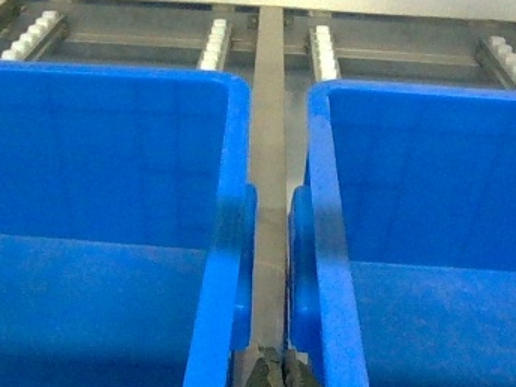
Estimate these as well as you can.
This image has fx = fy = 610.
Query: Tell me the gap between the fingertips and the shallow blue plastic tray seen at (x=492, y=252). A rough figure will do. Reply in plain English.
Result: It measures 45 cm.
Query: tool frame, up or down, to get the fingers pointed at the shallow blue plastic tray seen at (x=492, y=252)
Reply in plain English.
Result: Move down.
